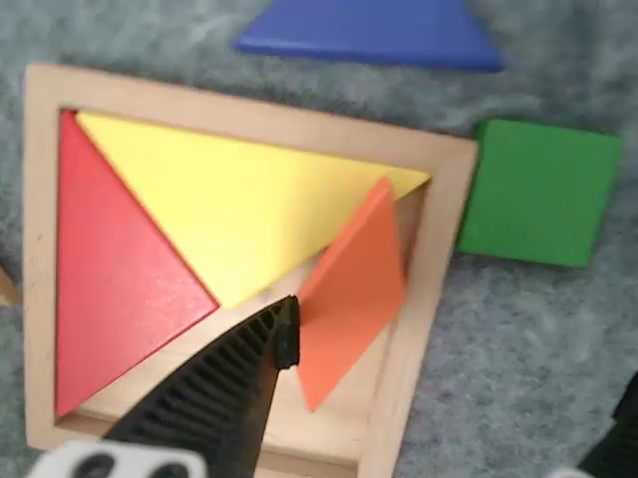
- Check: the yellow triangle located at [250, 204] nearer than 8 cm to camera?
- No.
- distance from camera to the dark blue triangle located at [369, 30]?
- About 11.6 cm.
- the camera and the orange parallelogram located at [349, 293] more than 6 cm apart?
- Yes.
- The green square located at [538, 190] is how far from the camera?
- About 12.2 cm.
